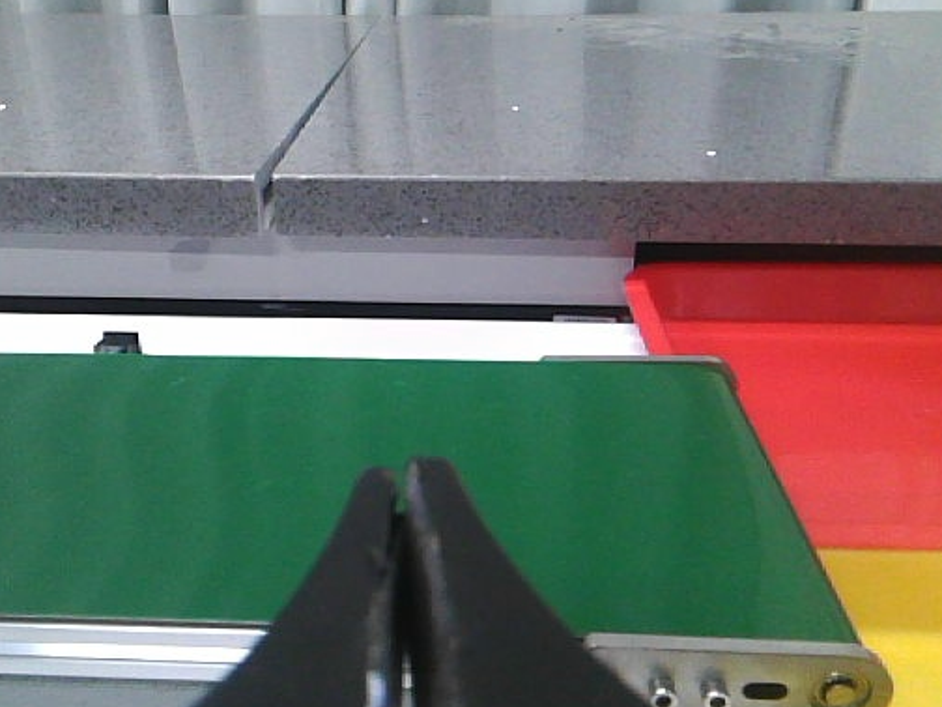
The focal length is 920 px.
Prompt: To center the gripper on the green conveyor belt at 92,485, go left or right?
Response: Left

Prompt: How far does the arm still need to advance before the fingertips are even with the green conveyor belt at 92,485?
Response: ~17.6 cm

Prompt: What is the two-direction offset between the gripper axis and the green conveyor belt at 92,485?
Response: Left by 10.9 cm, down by 10.5 cm

